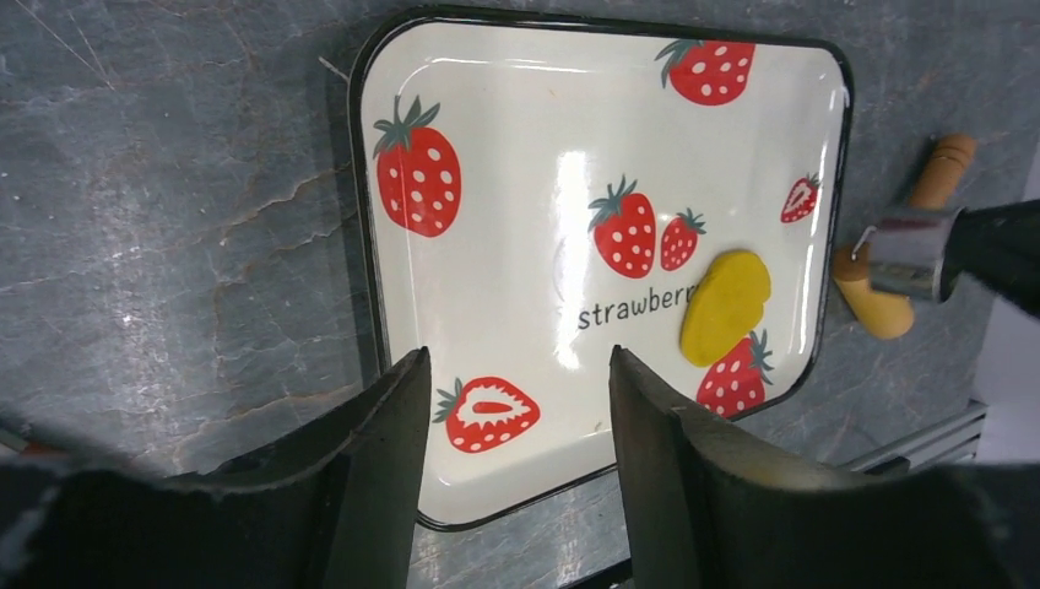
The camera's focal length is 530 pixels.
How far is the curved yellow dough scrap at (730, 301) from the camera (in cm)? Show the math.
Real size ≈ 8.9 cm
Endpoints: (691, 363), (758, 257)
Size in the image = √((758 − 691)² + (363 − 257)²) = 125 px
Depth = focal length × real size / size in the image = 530 × 8.9 / 125 = 37.7 cm
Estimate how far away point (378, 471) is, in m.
0.09
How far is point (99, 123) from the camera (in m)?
0.19
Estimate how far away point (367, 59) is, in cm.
21.4
